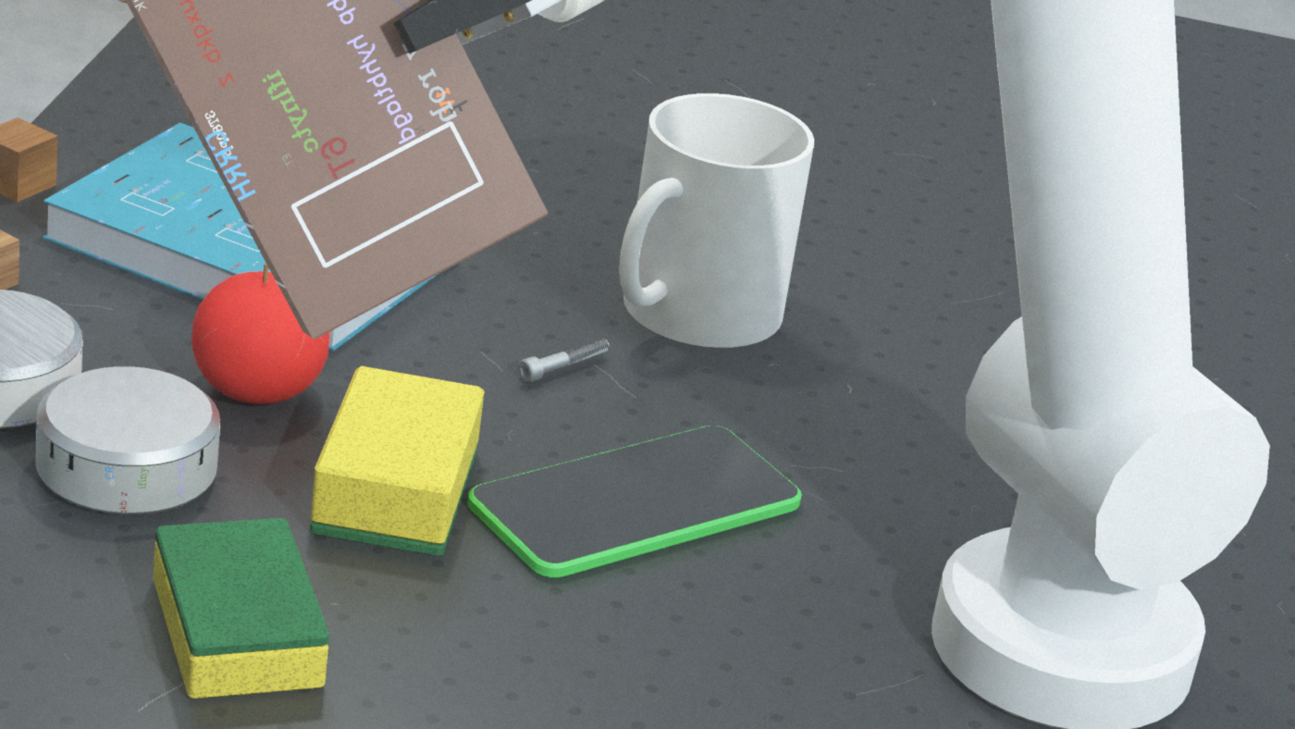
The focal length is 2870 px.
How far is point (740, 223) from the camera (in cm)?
150.7
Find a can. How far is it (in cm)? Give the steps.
Position in the image: (127, 441)
Opposite edges: (36, 438), (219, 444)
Apparent size = sqrt((219 - 36)^2 + (444 - 438)^2) = 183 px
True size ≈ 8.4 cm
Distance from the camera = focal length * true size / apparent size = 2870 * 8.4 / 183 = 131.7 cm
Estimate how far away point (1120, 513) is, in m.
1.225
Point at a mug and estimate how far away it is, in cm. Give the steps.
Position in the image: (716, 219)
Opposite edges: (691, 343), (735, 96)
Apparent size = sqrt((735 - 691)^2 + (343 - 96)^2) = 251 px
True size ≈ 13.9 cm
Distance from the camera = focal length * true size / apparent size = 2870 * 13.9 / 251 = 158.9 cm
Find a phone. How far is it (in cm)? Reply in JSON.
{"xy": [632, 500], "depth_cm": 138.8}
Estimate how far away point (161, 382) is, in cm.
137.3
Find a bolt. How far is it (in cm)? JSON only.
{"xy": [560, 360], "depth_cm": 149.4}
